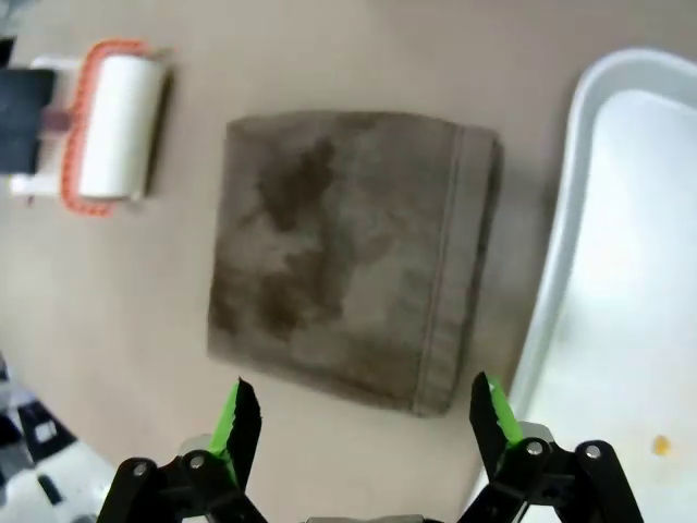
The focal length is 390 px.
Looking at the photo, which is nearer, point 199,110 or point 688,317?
point 688,317

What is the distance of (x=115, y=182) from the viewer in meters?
0.251

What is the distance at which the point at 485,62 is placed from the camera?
0.626ft

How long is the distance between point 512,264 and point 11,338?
2.299 ft

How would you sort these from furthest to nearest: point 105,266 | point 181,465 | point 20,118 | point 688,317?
1. point 105,266
2. point 20,118
3. point 688,317
4. point 181,465

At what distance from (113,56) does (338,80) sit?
171mm

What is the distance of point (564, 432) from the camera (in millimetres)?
192

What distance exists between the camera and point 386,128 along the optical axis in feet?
0.673

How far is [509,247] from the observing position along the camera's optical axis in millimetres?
199

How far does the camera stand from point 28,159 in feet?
0.738

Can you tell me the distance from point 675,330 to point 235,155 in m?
0.284

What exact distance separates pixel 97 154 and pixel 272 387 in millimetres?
211

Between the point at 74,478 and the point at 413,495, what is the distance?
1.902ft

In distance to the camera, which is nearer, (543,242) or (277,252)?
(543,242)

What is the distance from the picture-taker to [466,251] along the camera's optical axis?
194mm

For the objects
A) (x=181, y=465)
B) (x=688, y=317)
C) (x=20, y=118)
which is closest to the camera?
(x=181, y=465)

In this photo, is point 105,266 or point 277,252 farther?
point 105,266

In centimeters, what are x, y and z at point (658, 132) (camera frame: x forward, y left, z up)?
(15.6, -16.4, 7.3)

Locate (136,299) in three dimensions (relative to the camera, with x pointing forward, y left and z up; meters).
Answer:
(0.312, 0.185, -0.025)

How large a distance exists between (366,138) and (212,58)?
0.488 feet

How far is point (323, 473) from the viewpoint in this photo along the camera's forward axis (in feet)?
0.856

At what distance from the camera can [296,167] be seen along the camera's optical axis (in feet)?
0.748

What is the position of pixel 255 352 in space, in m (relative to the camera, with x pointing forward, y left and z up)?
(0.249, 0.060, -0.053)
